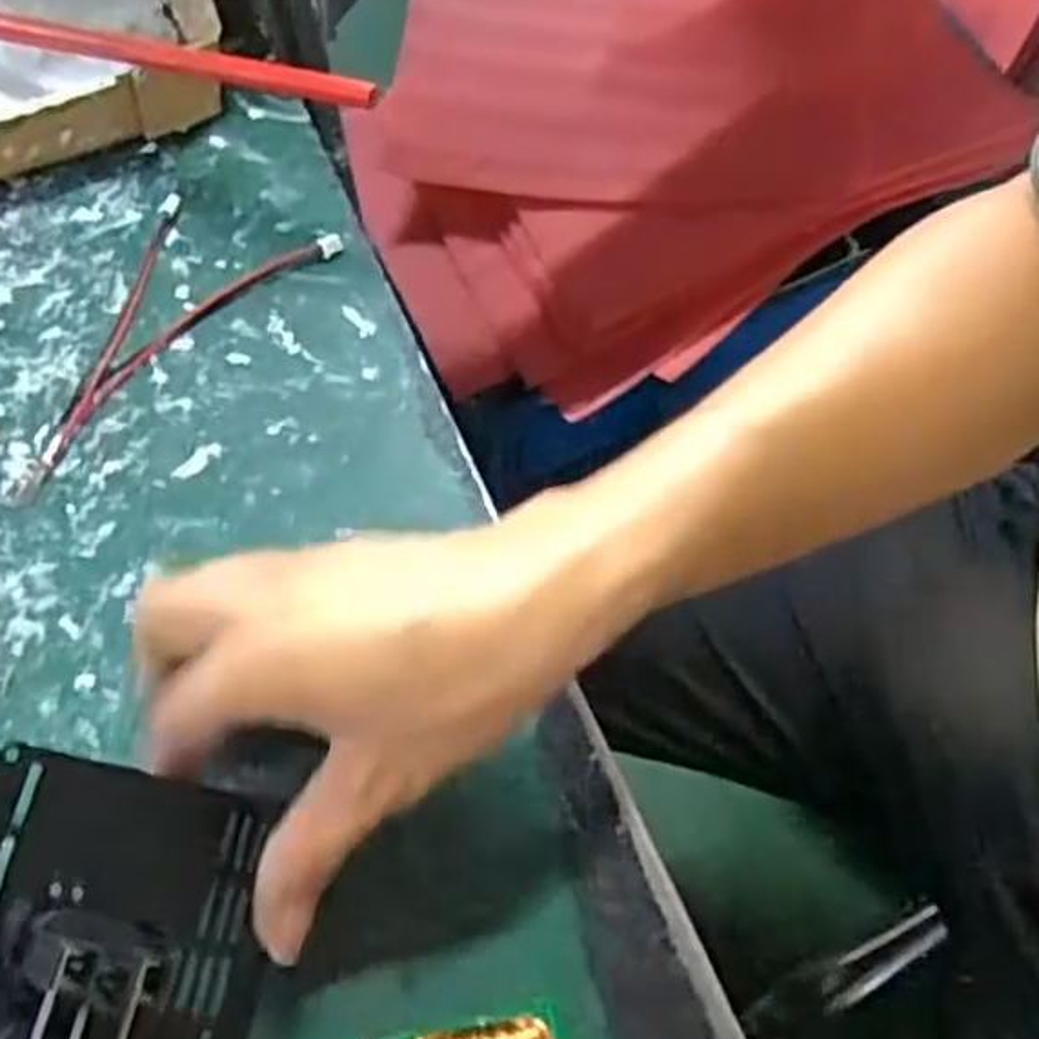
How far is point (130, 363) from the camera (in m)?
0.40
